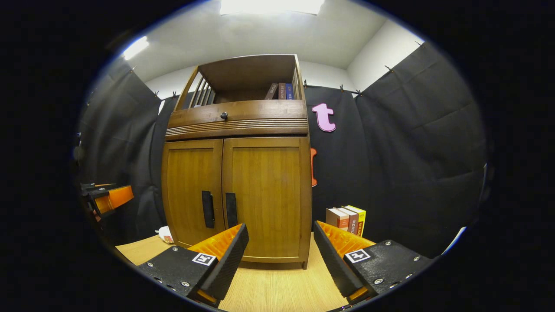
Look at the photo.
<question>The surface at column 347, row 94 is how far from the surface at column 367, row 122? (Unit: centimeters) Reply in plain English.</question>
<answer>39.9 centimeters or so.</answer>
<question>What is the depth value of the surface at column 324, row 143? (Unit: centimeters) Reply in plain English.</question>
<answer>Roughly 105.9 centimeters from the viewpoint.</answer>
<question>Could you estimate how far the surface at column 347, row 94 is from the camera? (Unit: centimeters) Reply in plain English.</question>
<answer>About 114.3 centimeters from the camera.</answer>
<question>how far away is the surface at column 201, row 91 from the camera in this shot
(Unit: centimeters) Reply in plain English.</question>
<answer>It's 72.1 centimeters away.</answer>
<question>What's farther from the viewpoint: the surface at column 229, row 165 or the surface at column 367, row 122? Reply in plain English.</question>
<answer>The surface at column 367, row 122, I'd say.</answer>
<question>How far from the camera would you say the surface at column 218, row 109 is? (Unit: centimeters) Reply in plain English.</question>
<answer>Its depth is about 48.9 centimeters.</answer>
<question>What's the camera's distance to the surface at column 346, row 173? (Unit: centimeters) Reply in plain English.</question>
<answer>I'd say 101.0 centimeters.</answer>
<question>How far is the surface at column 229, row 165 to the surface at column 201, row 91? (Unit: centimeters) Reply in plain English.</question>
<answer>My estimate is 70.3 centimeters.</answer>
